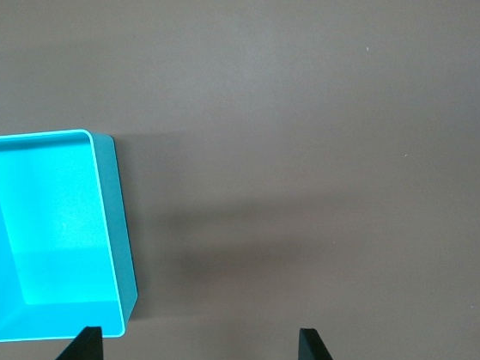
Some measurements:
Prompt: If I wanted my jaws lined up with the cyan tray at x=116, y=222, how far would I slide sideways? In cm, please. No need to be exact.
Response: I need to move sideways to line up with the cyan tray at x=116, y=222, and the move is 16 centimetres left.

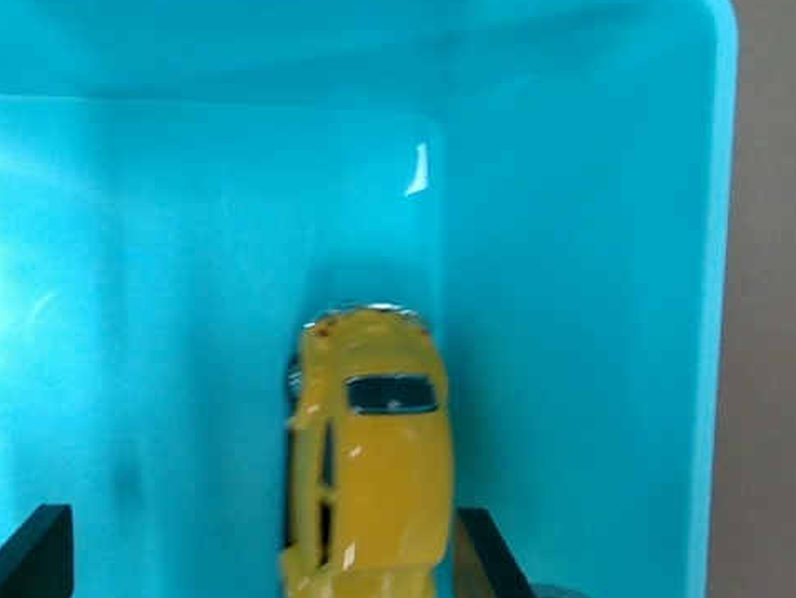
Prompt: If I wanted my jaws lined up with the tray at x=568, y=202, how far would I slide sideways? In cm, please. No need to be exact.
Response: I need to move sideways to line up with the tray at x=568, y=202, and the move is 7 centimetres right.

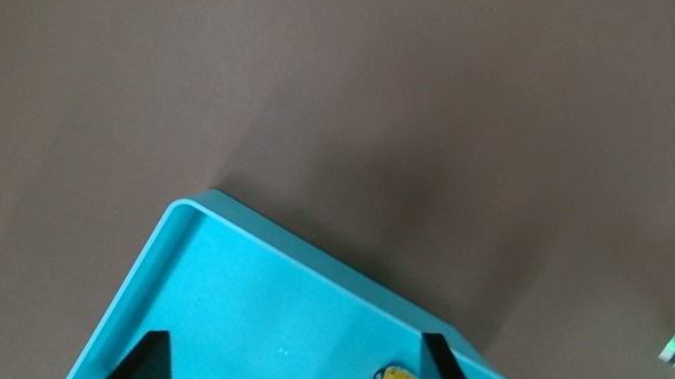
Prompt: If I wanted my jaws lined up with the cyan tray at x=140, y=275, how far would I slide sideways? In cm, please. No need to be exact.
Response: I need to move sideways to line up with the cyan tray at x=140, y=275, and the move is 15 centimetres left.

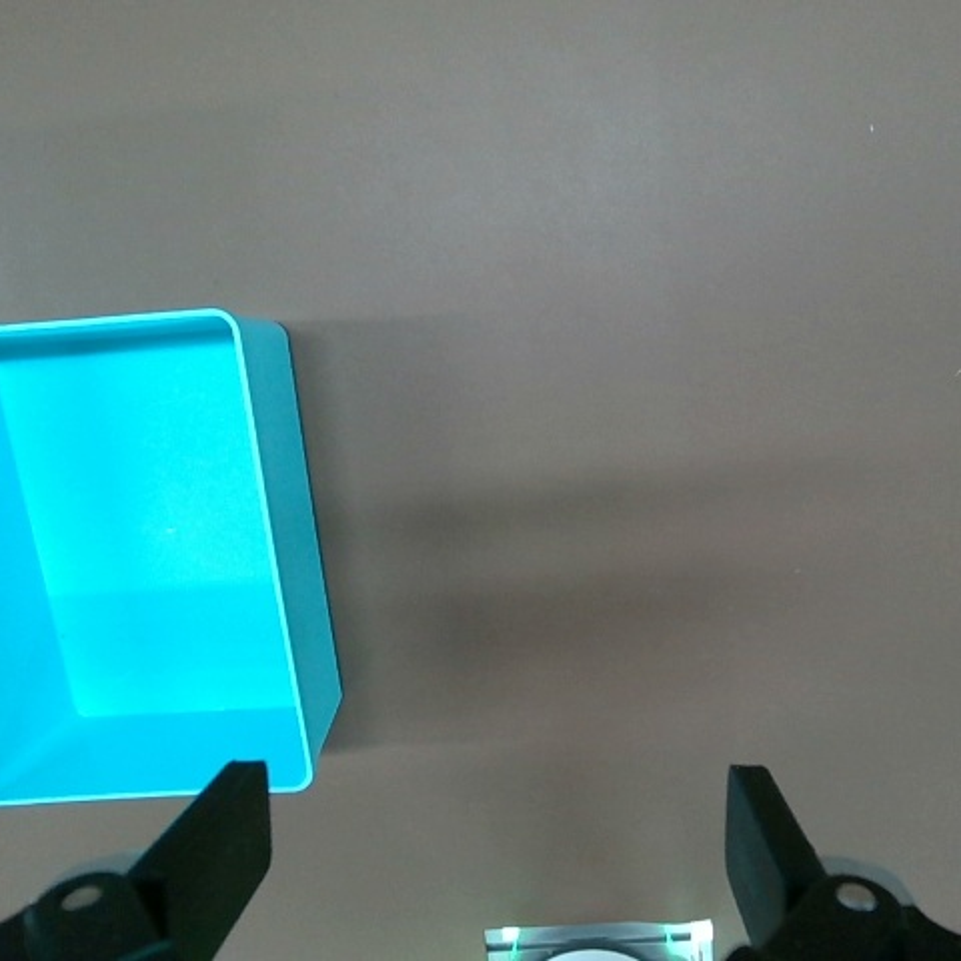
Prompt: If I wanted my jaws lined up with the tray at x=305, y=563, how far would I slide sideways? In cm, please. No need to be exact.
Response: I need to move sideways to line up with the tray at x=305, y=563, and the move is 16 centimetres left.

